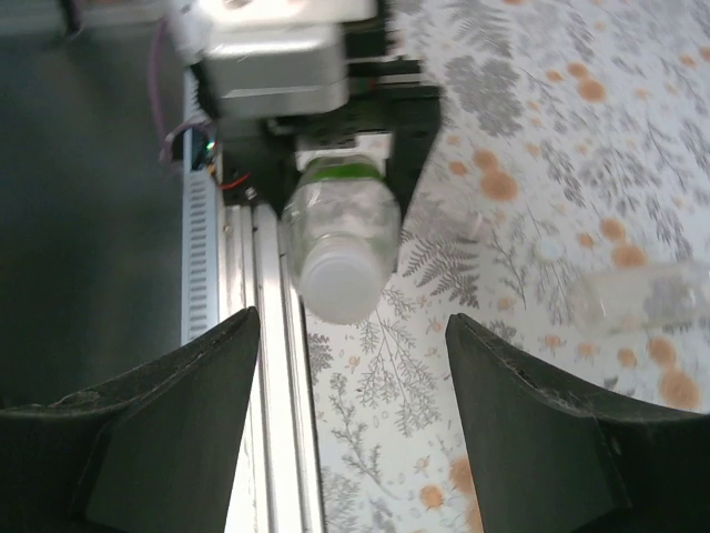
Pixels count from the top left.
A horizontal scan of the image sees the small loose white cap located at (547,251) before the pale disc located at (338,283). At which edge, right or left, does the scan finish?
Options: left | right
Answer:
left
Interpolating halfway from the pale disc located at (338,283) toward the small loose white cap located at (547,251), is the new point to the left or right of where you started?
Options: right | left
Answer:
right
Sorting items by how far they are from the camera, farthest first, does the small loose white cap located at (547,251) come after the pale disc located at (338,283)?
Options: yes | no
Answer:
no
